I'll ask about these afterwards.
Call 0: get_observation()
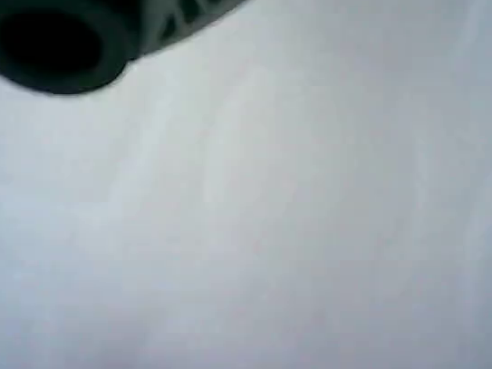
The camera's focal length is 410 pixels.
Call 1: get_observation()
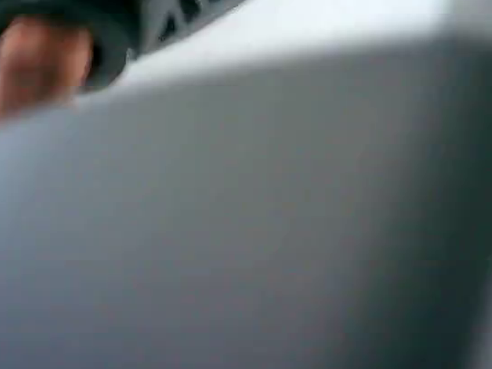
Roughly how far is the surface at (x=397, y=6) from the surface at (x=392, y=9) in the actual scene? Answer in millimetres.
4 mm
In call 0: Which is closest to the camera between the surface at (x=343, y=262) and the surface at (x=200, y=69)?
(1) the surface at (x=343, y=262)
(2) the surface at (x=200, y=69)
2
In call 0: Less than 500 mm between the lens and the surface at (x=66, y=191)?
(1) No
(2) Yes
2
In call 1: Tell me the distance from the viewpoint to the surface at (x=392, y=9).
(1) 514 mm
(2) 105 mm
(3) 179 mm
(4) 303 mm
4
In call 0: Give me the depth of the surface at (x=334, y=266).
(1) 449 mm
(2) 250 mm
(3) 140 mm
2
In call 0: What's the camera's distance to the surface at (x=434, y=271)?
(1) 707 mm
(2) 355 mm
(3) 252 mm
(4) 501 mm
3
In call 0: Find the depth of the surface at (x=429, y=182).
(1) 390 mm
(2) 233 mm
2
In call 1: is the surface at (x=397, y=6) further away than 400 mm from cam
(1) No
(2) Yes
1
